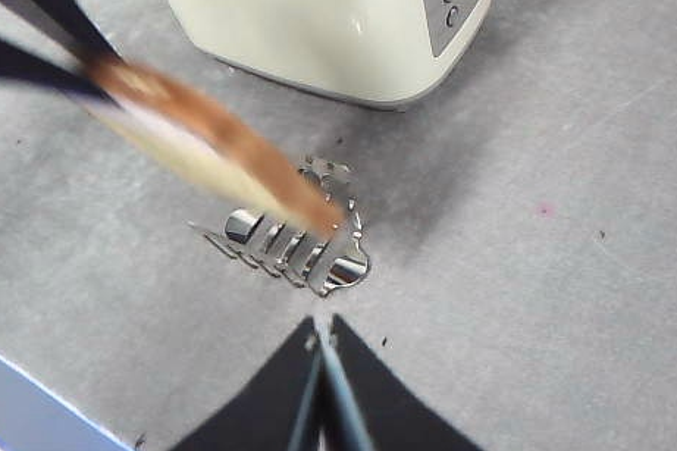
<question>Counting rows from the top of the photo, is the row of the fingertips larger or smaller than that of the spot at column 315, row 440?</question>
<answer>Smaller</answer>
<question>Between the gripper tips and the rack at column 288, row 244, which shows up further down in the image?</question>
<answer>The gripper tips</answer>
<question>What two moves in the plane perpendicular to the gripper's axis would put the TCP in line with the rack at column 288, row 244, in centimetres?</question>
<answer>Left: 2.4 centimeters and down: 11.9 centimeters</answer>
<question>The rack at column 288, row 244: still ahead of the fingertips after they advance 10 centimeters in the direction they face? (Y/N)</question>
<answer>Y</answer>
